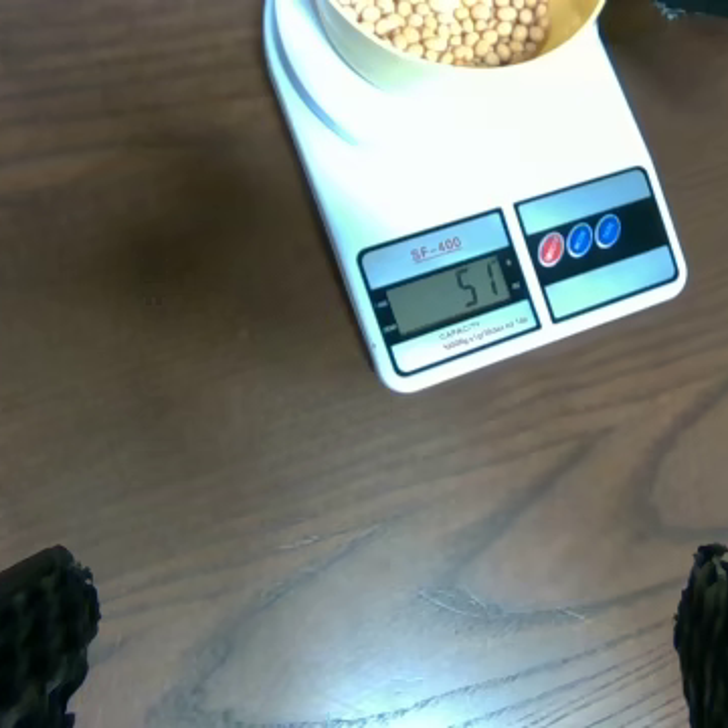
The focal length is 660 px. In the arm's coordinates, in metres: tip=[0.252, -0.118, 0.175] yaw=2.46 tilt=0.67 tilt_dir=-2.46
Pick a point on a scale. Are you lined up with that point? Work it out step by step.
Scale: at (486, 189)
Where the gripper would land if lowered straight down: (321, 530)
Offset right in the image ~ 0.065 m
Offset up in the image ~ 0.144 m
Image right, in the arm's axes = (cos(yaw), sin(yaw)) = (cos(2.46), sin(2.46)) = (-0.777, 0.630)
Image up, in the arm's axes = (-sin(yaw), cos(yaw)) = (-0.630, -0.777)
Move = offset right * image right + offset up * image up = 0.065 * (-0.777, 0.630) + 0.144 * (-0.630, -0.777) = (-0.141, -0.071) m
Target = tip + move = (0.252, -0.118) + (-0.141, -0.071) = (0.111, -0.189) m
Distance to move = sqrt((-0.141)**2 + (-0.071)**2) = 0.158 m
Lined up (within 0.02 m)? 0.158 >= 0.02, so no
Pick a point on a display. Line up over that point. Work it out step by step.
Display: at (464, 290)
Where the gripper would land if lowered straight down: (321, 530)
Offset right in the image ~ 0.056 m
Offset up in the image ~ 0.101 m
Image right, in the arm's axes = (cos(yaw), sin(yaw)) = (cos(2.46), sin(2.46)) = (-0.777, 0.630)
Image up, in the arm's axes = (-sin(yaw), cos(yaw)) = (-0.630, -0.777)
Move = offset right * image right + offset up * image up = 0.056 * (-0.777, 0.630) + 0.101 * (-0.630, -0.777) = (-0.107, -0.043) m
Target = tip + move = (0.252, -0.118) + (-0.107, -0.043) = (0.145, -0.161) m
Distance to move = sqrt((-0.107)**2 + (-0.043)**2) = 0.115 m
Lined up before moving (within 0.02 m)? 0.115 >= 0.02, so no
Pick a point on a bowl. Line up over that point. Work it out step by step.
Bowl: at (397, 71)
Where the gripper would land if lowered straight down: (321, 530)
Offset right in the image ~ 0.017 m
Offset up in the image ~ 0.161 m
Image right, in the arm's axes = (cos(yaw), sin(yaw)) = (cos(2.46), sin(2.46)) = (-0.777, 0.630)
Image up, in the arm's axes = (-sin(yaw), cos(yaw)) = (-0.630, -0.777)
Move = offset right * image right + offset up * image up = 0.017 * (-0.777, 0.630) + 0.161 * (-0.630, -0.777) = (-0.115, -0.114) m
Target = tip + move = (0.252, -0.118) + (-0.115, -0.114) = (0.137, -0.232) m
Distance to move = sqrt((-0.115)**2 + (-0.114)**2) = 0.162 m
Lined up before moving (within 0.02 m)? 0.162 >= 0.02, so no
